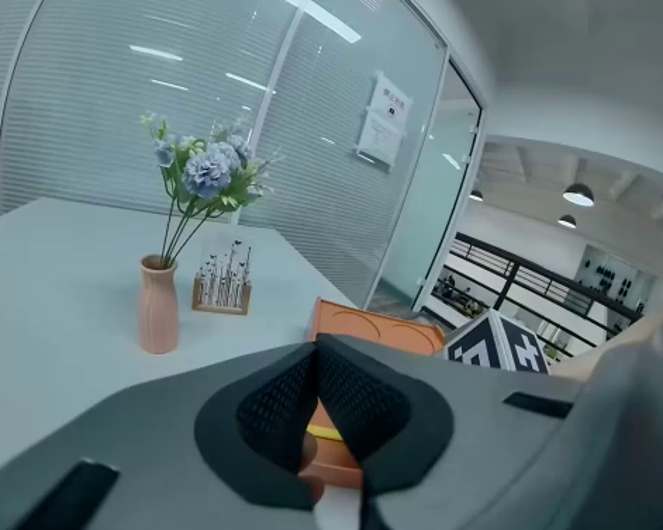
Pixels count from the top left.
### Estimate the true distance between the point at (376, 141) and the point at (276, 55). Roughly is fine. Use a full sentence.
As the crow flies, the point at (376, 141) to the point at (276, 55) is 0.71 metres.

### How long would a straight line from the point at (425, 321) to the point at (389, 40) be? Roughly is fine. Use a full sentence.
distance from the point at (425, 321) to the point at (389, 40) is roughly 2.48 metres

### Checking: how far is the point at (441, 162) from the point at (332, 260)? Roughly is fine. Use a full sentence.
Measured point to point, the point at (441, 162) and the point at (332, 260) are 1.37 metres apart.

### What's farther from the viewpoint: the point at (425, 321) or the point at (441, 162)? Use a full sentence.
Depth comparison of the point at (425, 321) and the point at (441, 162): the farther is the point at (425, 321).

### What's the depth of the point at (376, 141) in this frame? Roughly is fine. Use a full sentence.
In this image, the depth of the point at (376, 141) is roughly 1.09 metres.

